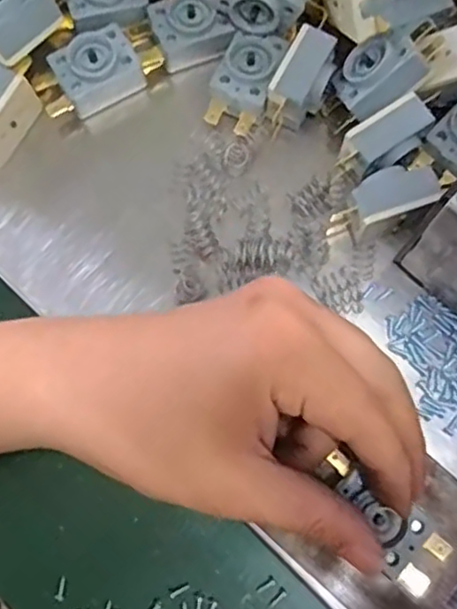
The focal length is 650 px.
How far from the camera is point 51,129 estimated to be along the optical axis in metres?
0.317

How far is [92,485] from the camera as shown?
0.970 feet

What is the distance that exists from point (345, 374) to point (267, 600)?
0.138m

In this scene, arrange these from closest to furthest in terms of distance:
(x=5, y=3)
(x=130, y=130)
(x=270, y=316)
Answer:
(x=270, y=316)
(x=5, y=3)
(x=130, y=130)

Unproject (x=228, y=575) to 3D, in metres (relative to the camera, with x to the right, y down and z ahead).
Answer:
(0.000, 0.121, 0.286)

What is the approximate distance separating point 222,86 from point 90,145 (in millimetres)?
70

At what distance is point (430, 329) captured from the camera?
283 millimetres

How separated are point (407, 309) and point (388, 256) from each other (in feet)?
0.084

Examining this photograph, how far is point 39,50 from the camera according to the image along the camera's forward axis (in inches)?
11.70

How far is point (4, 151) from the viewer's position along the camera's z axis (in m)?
0.302

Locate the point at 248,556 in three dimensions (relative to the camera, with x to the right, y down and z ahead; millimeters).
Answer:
(9, 113, 287)

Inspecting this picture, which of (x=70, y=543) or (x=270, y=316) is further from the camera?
(x=70, y=543)

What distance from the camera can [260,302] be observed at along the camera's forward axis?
0.204 meters

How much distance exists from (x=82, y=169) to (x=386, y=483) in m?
0.198

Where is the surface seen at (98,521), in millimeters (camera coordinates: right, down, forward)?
(-59, 98, 293)

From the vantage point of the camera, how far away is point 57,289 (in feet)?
0.959

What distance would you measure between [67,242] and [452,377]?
0.181 meters

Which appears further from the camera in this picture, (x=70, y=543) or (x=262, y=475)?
(x=70, y=543)

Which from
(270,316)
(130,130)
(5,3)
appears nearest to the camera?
(270,316)

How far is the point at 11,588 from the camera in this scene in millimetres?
289

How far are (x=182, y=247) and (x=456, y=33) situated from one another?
0.500 feet

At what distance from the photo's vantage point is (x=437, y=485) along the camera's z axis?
0.805 feet
